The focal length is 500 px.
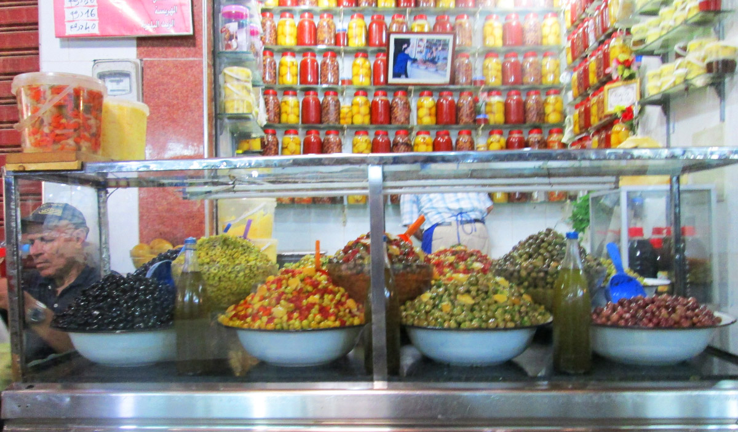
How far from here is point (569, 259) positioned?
3.80 feet

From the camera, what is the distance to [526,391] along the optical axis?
104 cm

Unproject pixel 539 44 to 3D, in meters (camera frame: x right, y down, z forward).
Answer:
(1.55, -1.56, 4.54)

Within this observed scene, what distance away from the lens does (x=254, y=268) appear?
4.77ft

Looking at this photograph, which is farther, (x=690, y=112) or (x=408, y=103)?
(x=408, y=103)

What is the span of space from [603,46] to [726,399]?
3251mm

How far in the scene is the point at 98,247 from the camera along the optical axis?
1.62 metres

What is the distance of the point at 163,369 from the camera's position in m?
1.21

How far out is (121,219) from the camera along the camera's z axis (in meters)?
2.74

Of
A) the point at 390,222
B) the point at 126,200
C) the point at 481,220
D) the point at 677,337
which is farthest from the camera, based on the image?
the point at 390,222

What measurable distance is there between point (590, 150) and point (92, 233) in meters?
1.48

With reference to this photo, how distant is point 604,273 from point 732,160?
41cm

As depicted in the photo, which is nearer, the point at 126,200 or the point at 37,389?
the point at 37,389

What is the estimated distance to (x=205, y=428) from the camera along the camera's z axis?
1.08m

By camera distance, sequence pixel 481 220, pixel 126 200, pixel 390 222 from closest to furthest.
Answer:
pixel 126 200 → pixel 481 220 → pixel 390 222

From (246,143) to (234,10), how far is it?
3.96ft

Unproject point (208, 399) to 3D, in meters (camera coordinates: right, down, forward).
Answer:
(-0.34, 0.39, 1.07)

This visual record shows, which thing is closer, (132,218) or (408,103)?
(132,218)

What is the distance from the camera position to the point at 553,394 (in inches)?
40.6

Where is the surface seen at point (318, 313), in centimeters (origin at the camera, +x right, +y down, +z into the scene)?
(-12, 23, 116)

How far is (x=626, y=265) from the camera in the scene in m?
2.60

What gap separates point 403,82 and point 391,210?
116 cm

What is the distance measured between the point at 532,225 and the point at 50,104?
166 inches
